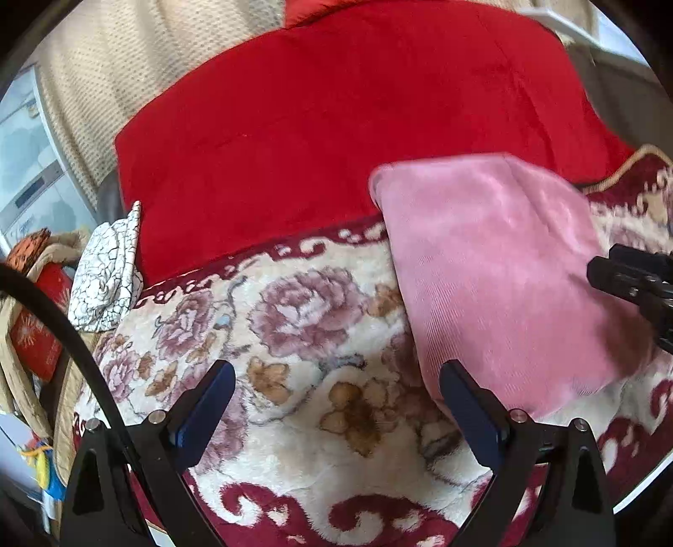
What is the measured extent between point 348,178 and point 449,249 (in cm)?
31.8

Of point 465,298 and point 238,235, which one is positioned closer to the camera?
point 465,298

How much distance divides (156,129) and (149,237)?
304 mm

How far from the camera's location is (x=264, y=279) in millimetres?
351

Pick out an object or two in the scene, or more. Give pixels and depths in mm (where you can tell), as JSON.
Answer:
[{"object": "pink corduroy garment", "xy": [501, 273], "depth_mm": 142}, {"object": "white crackle-patterned cloth", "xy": [109, 281]}, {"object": "floral blanket", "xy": [269, 336], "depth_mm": 279}]

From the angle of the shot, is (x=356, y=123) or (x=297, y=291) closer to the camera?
(x=297, y=291)

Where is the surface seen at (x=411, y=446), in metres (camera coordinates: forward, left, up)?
(0.165, -0.058, -0.119)

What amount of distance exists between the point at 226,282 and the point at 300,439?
0.917 ft

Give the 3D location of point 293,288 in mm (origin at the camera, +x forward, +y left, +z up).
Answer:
(326, 53, 1)

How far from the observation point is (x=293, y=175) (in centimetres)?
44.6

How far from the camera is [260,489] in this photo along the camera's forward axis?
163mm

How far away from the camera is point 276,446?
19.1cm

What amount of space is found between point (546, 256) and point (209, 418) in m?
0.208

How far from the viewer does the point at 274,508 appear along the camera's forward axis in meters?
0.150

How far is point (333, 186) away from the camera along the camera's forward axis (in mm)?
440

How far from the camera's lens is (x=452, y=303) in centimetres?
14.9

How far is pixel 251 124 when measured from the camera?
0.435 m
